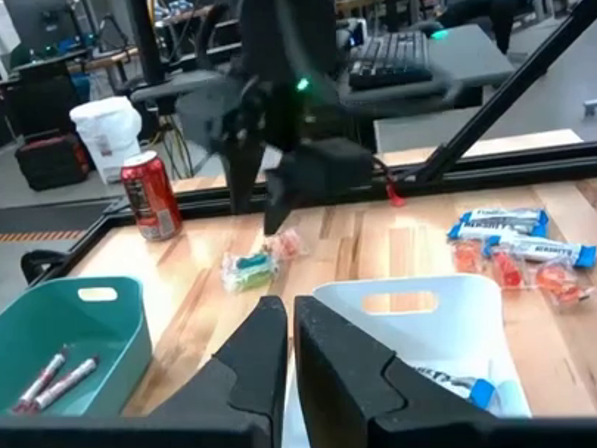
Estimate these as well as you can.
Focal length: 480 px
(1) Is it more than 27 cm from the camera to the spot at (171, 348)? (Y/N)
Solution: Y.
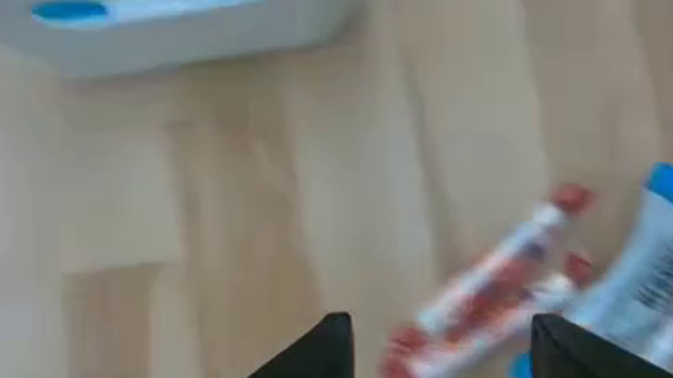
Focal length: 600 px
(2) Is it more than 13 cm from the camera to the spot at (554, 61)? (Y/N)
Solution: Y.
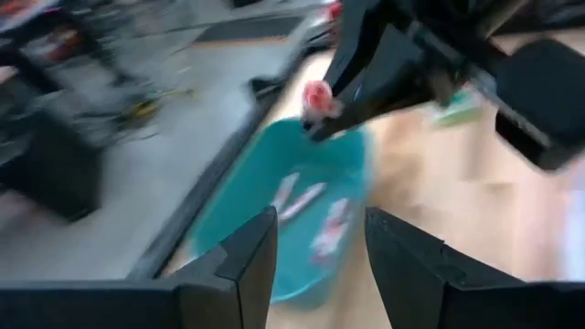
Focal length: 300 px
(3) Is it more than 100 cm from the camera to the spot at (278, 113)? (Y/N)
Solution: N.
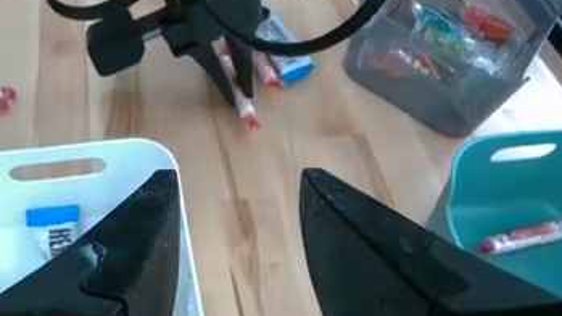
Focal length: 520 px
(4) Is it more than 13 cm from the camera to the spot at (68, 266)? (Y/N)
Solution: N.
